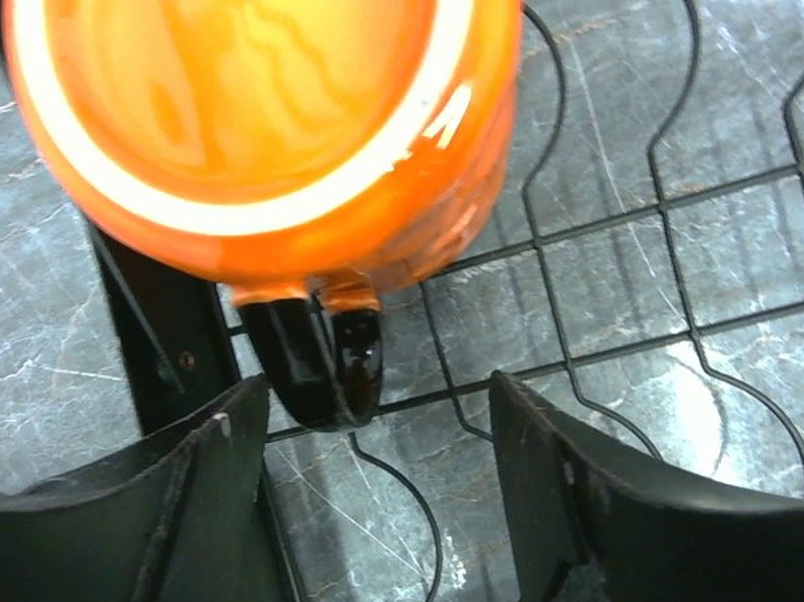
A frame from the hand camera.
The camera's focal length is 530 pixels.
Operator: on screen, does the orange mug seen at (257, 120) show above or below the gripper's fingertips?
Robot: Above
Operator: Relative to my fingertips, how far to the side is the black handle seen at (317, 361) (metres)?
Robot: 0.011 metres left
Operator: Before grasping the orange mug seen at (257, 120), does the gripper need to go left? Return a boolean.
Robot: True
